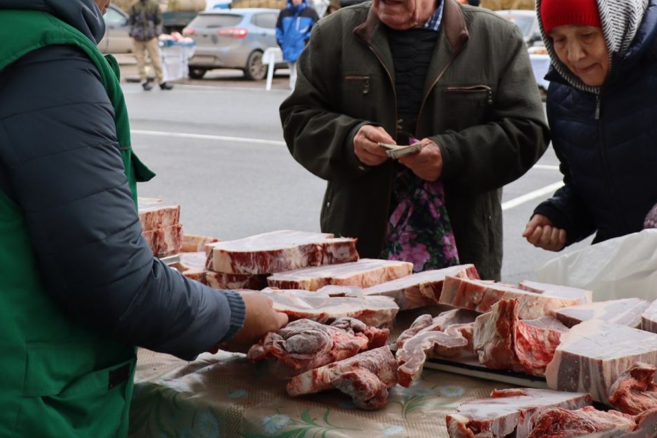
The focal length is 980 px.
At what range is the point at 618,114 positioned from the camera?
263 centimetres

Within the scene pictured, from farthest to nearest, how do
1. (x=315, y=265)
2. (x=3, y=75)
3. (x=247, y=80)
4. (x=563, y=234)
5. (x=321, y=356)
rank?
(x=247, y=80)
(x=563, y=234)
(x=315, y=265)
(x=321, y=356)
(x=3, y=75)

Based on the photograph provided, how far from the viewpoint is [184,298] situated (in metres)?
1.58

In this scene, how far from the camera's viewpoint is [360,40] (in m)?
3.10

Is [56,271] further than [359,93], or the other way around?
[359,93]

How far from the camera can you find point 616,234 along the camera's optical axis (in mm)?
2771

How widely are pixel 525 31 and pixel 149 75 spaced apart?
7117 millimetres

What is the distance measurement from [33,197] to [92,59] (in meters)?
0.23

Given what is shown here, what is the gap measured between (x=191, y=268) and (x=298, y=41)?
14.7m

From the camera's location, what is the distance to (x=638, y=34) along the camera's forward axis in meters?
2.55

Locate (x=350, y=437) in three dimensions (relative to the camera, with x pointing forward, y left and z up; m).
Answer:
(1.61, -0.04, -0.35)

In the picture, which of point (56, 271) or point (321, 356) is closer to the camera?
point (56, 271)

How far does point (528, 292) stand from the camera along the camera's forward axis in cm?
206

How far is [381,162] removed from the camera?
2871 mm

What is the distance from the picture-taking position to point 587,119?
2.72 m

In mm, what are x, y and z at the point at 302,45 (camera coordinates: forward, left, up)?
(17330, 467, 3087)

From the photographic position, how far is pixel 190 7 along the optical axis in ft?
121

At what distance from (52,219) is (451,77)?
1837 mm

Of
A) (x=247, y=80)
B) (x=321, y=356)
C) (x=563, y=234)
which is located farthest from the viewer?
(x=247, y=80)

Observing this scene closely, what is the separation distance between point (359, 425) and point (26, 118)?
0.73 metres

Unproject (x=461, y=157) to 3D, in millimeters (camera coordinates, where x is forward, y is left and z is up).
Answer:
(2895, -396, 183)

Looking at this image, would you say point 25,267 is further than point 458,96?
No

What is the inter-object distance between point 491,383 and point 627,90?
1119mm
